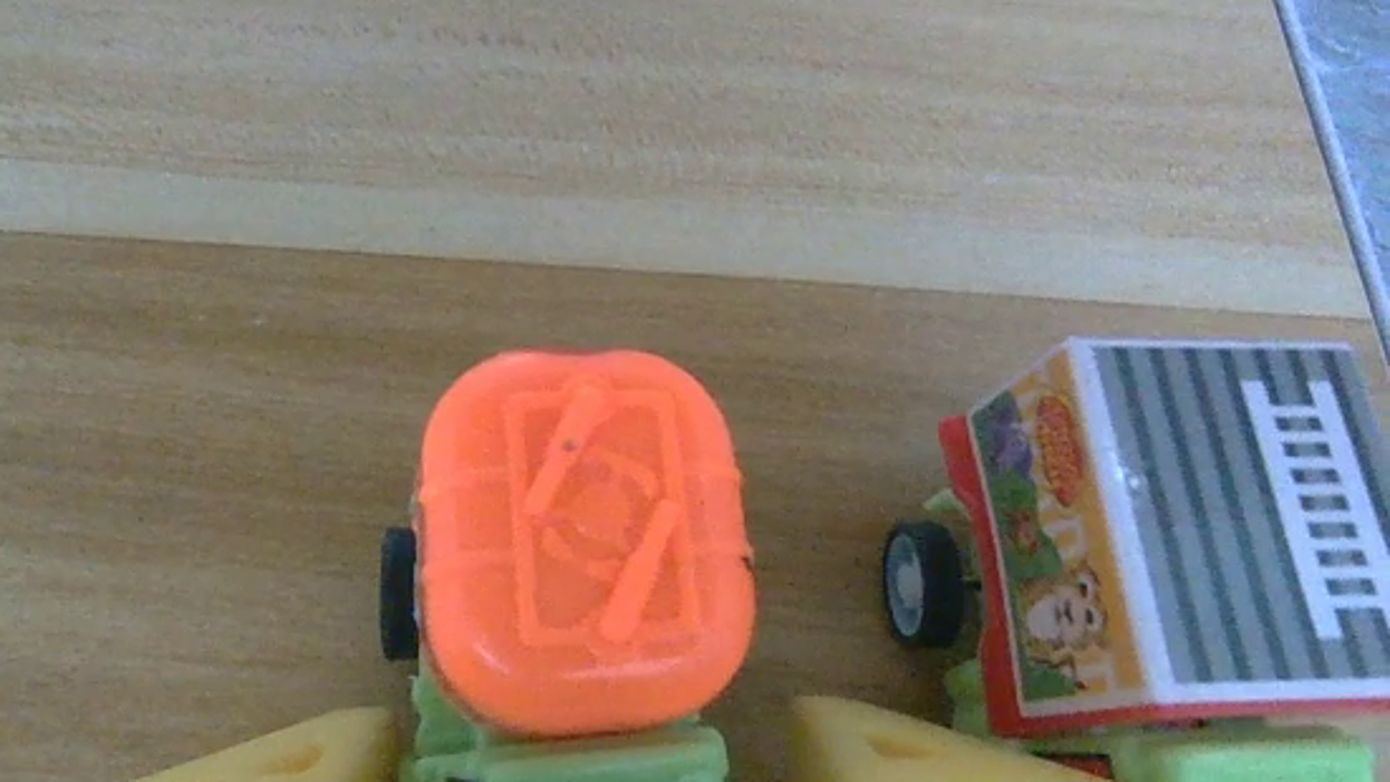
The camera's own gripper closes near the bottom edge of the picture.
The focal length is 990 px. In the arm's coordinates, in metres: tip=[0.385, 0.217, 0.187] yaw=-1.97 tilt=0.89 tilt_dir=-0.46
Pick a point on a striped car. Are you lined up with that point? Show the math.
Striped car: at (1191, 578)
Where the gripper would land if lowered vertically: (597, 749)
Offset right in the picture ≈ 0.042 m
Offset up in the picture ≈ 0.008 m
Picture right, in the arm's axes = (cos(yaw), sin(yaw)) = (cos(-1.97), sin(-1.97)) = (-0.389, -0.921)
Picture up, in the arm's axes = (-sin(yaw), cos(yaw)) = (0.921, -0.389)
Move = offset right * picture right + offset up * picture up = 0.042 * (-0.389, -0.921) + 0.008 * (0.921, -0.389) = (-0.009, -0.042) m
Target = tip + move = (0.385, 0.217) + (-0.009, -0.042) = (0.376, 0.175) m
Distance to move = sqrt((-0.009)^2 + (-0.042)^2) = 0.043 m
Lined up (within 0.02 m)? 0.043 >= 0.02, so no
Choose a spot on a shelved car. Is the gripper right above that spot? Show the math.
Shelved car: at (584, 541)
Where the gripper would land if lowered vertically: (597, 749)
Offset right in the picture ≈ -0.002 m
Offset up in the picture ≈ 0.011 m
Picture right, in the arm's axes = (cos(yaw), sin(yaw)) = (cos(-1.97), sin(-1.97)) = (-0.389, -0.921)
Picture up, in the arm's axes = (-sin(yaw), cos(yaw)) = (0.921, -0.389)
Move = offset right * picture right + offset up * picture up = -0.002 * (-0.389, -0.921) + 0.011 * (0.921, -0.389) = (0.011, -0.002) m
Target = tip + move = (0.385, 0.217) + (0.011, -0.002) = (0.396, 0.215) m
Distance to move = sqrt(0.011^2 + (-0.002)^2) = 0.011 m
Lined up (within 0.02 m)? 0.011 < 0.02, so yes
